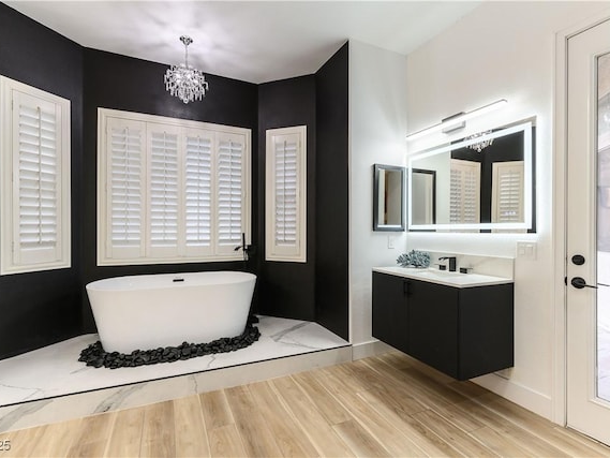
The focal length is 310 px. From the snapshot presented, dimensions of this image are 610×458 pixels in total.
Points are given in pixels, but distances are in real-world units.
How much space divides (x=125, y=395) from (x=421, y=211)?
9.39ft

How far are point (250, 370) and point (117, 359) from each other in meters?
1.07

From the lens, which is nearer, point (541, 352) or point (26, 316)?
point (541, 352)

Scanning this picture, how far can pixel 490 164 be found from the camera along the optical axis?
242 cm

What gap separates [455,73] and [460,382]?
2.58 metres

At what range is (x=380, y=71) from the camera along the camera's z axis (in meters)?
3.09

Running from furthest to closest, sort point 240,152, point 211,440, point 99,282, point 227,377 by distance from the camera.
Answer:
point 240,152
point 99,282
point 227,377
point 211,440

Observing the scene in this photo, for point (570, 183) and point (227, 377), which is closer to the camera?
point (570, 183)

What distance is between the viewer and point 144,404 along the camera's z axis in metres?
2.15

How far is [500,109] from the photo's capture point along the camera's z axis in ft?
7.76

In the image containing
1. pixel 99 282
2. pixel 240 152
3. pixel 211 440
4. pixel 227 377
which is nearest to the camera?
pixel 211 440

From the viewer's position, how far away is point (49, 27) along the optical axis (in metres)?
2.73

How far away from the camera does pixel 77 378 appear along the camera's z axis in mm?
2184

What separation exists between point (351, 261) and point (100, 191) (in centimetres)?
264

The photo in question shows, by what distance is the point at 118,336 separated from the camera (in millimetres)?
2539

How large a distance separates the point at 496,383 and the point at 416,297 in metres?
0.86

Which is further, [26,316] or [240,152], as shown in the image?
[240,152]

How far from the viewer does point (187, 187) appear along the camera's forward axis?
3.45 metres

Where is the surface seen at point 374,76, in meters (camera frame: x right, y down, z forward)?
(0.68, -1.49, 3.06)

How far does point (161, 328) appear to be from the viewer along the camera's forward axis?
264cm

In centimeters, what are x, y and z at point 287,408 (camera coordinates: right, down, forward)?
(-12, 124, 214)

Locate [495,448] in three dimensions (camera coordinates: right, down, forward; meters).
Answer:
(1.07, 1.23, 1.78)

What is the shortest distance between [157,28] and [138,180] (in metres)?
1.46
